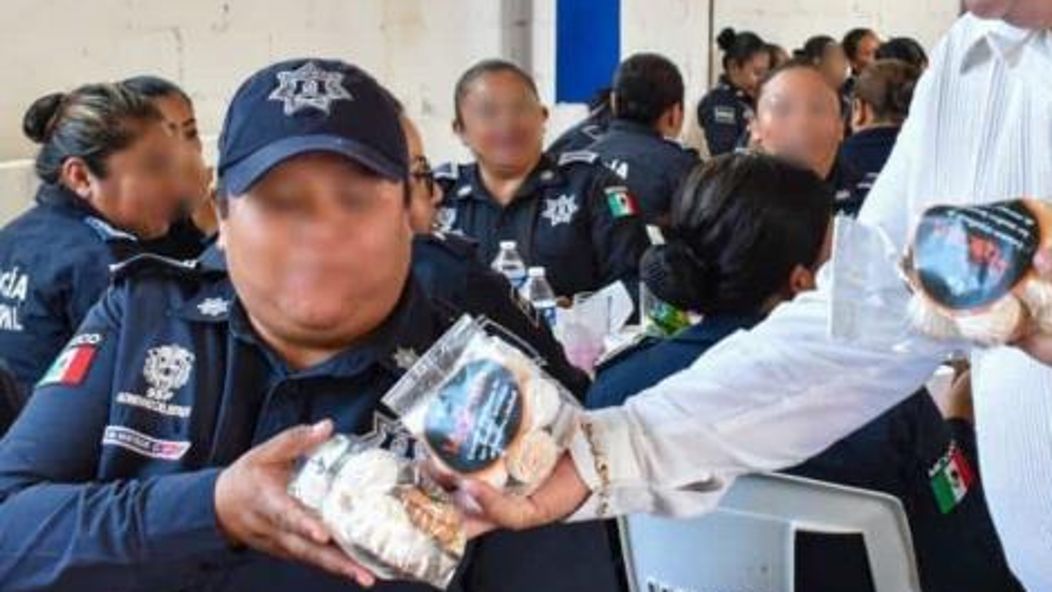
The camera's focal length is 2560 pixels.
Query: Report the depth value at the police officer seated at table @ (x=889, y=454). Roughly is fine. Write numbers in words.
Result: two hundred eighty-six centimetres
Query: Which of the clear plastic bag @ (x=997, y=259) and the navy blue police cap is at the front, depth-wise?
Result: the clear plastic bag
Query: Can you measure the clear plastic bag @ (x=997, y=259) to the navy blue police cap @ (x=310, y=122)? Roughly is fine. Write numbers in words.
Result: eighty-one centimetres
